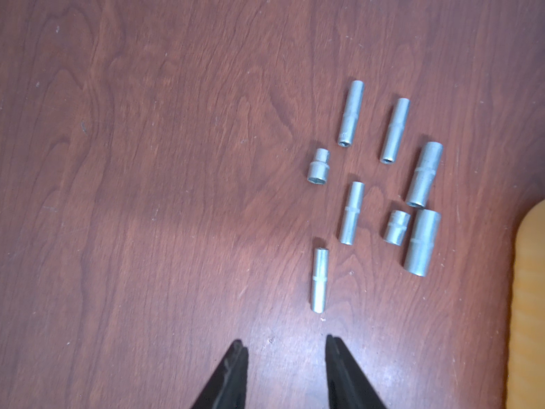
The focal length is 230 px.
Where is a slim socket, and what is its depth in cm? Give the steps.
Pixel: (431, 153)
Edge pixels: (414, 207), (435, 142)
Size in the image = √((435 − 414)² + (207 − 142)²) = 68 px
True size ≈ 5.1 cm
Distance = focal length × true size ÷ size in the image = 230 × 5.1 ÷ 68 = 17.2 cm
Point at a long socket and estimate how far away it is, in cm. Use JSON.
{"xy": [352, 209], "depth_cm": 18.3}
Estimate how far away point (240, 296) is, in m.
0.186
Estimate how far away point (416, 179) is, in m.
0.186
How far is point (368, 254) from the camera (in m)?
0.193
